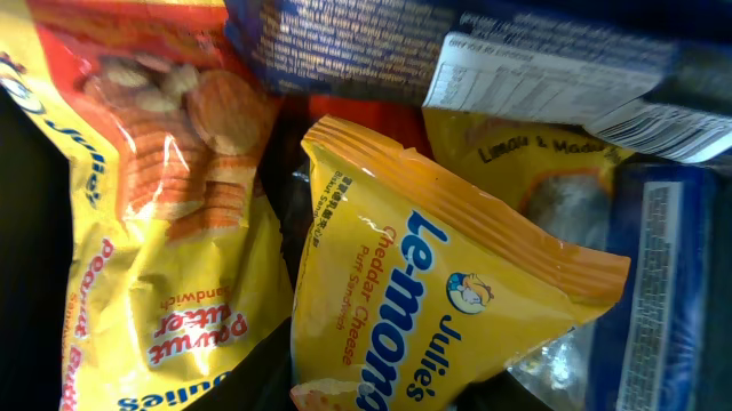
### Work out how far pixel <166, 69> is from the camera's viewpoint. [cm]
Around 7.4 cm

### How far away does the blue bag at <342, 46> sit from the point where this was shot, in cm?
Around 7.3 cm

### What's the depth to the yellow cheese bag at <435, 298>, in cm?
Around 6.2 cm

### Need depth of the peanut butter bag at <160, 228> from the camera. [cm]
Around 7.5 cm

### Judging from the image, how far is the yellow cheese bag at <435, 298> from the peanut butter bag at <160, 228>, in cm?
Around 5.6 cm

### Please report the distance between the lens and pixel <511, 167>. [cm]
Around 9.7 cm

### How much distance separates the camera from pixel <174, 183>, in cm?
Around 7.3 cm

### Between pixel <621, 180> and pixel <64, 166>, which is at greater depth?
Pixel <621, 180>

